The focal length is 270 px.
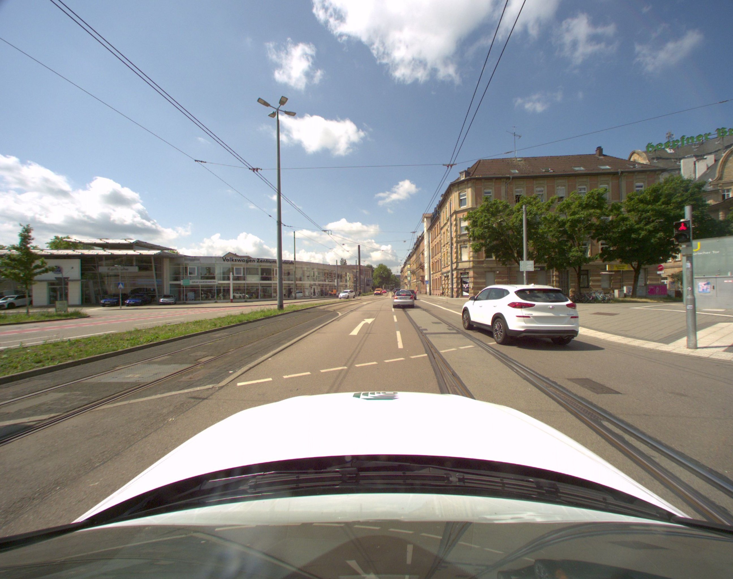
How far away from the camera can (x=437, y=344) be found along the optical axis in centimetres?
759

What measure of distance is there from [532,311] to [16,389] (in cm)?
1002

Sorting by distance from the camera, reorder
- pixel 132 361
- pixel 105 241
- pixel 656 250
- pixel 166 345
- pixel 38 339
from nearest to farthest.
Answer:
1. pixel 132 361
2. pixel 166 345
3. pixel 38 339
4. pixel 656 250
5. pixel 105 241

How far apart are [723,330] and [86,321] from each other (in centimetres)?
3308

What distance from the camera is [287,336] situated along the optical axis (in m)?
9.49

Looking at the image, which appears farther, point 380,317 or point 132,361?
point 380,317

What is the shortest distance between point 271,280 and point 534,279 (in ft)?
142

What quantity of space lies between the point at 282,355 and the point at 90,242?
186ft

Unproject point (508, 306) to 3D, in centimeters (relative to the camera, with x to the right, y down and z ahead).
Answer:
(356, 47, 713)

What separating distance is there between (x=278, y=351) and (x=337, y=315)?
1028cm

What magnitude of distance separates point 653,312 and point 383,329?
13778 mm

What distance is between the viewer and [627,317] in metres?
12.2

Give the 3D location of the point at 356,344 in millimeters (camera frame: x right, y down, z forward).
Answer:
(-441, 1589, 7757)

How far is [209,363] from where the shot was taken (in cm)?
608

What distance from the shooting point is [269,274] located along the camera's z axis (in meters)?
53.6

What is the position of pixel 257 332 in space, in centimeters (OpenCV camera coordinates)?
(-431, 166, 1034)

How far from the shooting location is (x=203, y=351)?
723 centimetres

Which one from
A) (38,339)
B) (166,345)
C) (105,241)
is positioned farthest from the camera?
(105,241)

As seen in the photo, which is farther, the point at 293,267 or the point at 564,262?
the point at 293,267

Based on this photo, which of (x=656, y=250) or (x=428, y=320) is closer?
(x=428, y=320)

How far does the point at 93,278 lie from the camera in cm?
4039

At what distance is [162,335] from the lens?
30.8 ft

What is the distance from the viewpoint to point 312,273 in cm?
5571
